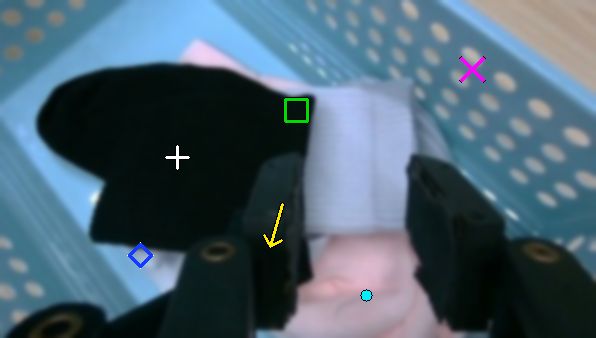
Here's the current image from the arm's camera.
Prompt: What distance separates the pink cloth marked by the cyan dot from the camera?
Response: Roughly 175 millimeters from the viewpoint.

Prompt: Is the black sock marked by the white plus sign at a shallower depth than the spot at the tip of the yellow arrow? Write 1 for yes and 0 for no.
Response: 0

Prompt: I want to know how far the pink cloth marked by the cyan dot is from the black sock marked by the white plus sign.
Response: Straight line: 104 millimeters.

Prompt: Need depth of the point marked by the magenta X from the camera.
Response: About 148 millimeters from the camera.

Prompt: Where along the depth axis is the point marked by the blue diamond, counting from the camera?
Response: I'd estimate 186 millimeters.

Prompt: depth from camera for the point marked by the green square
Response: Depth: 180 millimeters.

